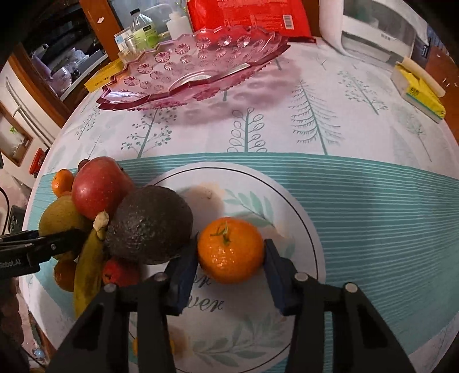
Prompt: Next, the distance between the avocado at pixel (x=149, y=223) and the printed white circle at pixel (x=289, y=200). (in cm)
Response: roughly 10.8 cm

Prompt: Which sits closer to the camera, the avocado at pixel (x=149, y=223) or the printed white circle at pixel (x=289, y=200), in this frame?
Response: Closer: the avocado

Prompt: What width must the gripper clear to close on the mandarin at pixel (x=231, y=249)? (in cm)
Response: The mandarin at pixel (x=231, y=249): about 4.1 cm.

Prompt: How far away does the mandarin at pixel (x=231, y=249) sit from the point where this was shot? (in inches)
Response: Around 3.8 in.

